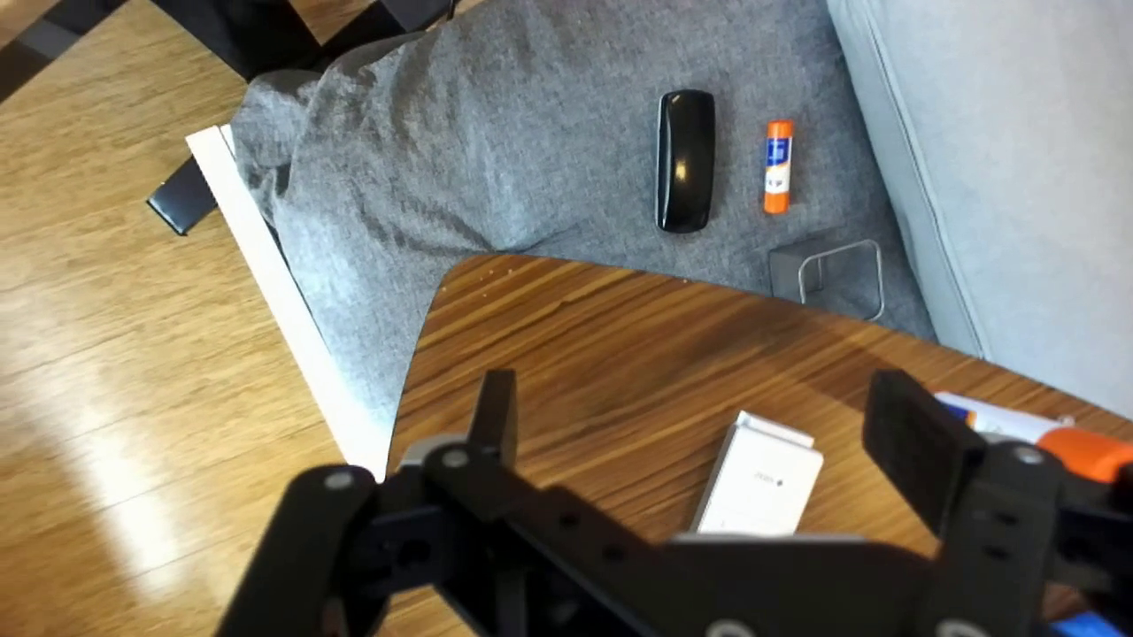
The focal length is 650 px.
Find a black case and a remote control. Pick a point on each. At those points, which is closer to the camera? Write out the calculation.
Black case: pixel (686, 159), depth ≈ 72.9 cm
Remote control: pixel (766, 481), depth ≈ 28.8 cm
Comparison: 28.8 < 72.9
Closer: remote control
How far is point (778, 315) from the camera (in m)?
0.298
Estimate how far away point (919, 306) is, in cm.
80.9
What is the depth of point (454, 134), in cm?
74.3
